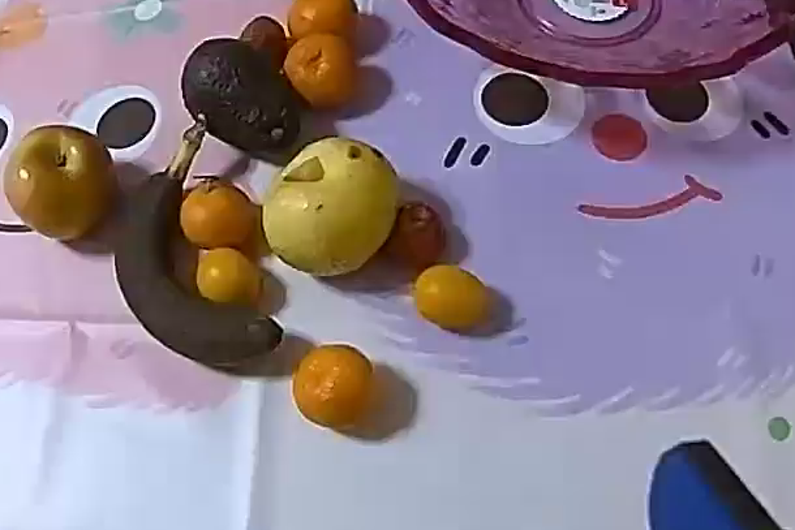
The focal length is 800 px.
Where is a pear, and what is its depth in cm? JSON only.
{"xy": [330, 207], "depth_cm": 37.5}
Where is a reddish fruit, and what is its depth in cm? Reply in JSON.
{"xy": [421, 233], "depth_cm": 39.6}
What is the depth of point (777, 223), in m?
0.385
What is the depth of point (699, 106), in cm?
43.2
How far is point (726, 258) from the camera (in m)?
0.382
